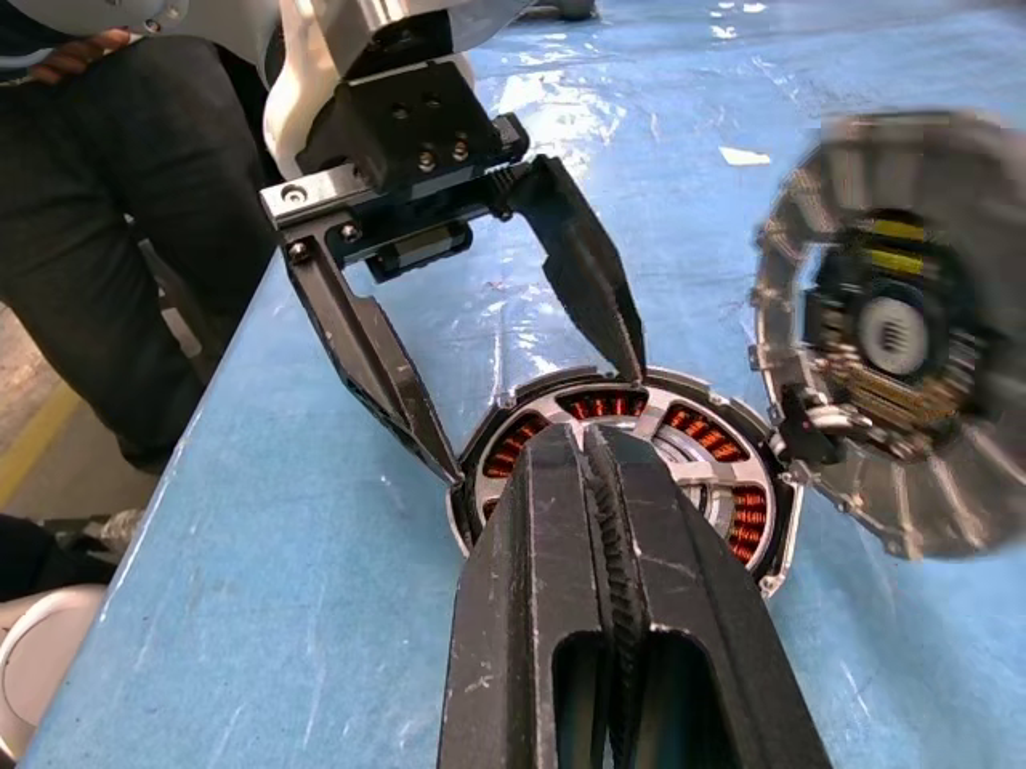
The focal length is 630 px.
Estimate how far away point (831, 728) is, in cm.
15.3
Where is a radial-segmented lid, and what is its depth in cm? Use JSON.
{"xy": [884, 327], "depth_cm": 12.6}
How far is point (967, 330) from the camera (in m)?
0.108
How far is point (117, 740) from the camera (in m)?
0.171
